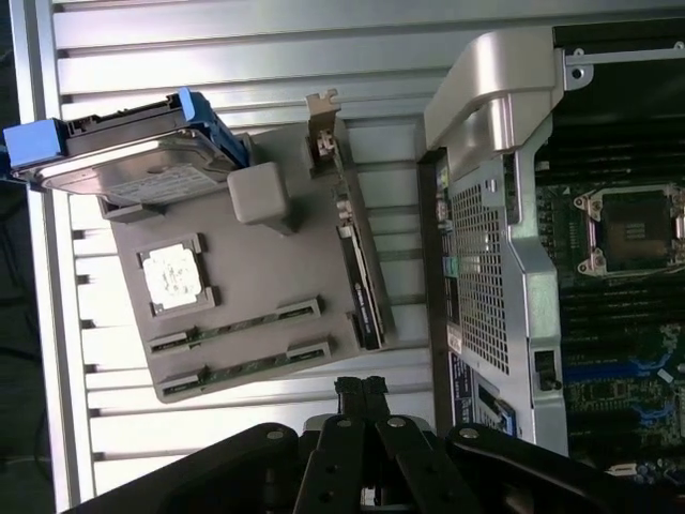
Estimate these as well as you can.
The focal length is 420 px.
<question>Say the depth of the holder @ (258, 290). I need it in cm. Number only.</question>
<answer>36.4</answer>
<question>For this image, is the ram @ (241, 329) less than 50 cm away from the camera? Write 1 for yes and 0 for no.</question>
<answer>1</answer>
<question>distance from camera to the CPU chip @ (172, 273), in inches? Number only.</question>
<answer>13.8</answer>
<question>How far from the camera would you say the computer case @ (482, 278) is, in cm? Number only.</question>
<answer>26.6</answer>
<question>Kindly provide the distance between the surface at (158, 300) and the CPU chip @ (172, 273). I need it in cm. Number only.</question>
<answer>2.5</answer>
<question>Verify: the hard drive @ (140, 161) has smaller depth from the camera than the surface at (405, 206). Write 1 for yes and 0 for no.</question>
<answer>1</answer>
